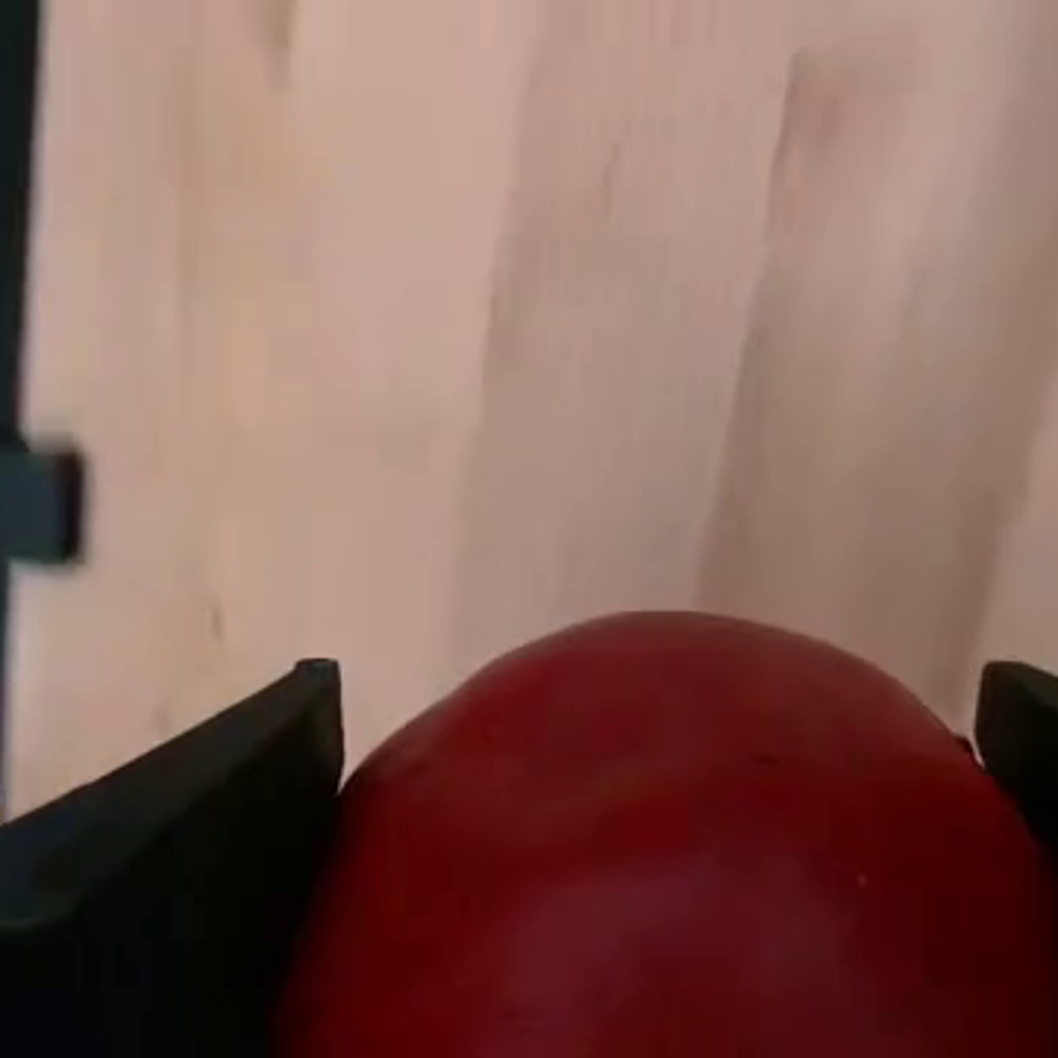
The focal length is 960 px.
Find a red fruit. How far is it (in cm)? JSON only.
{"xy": [689, 856], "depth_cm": 7.0}
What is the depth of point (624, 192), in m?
0.16
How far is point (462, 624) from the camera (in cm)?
18.2
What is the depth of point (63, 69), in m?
0.19
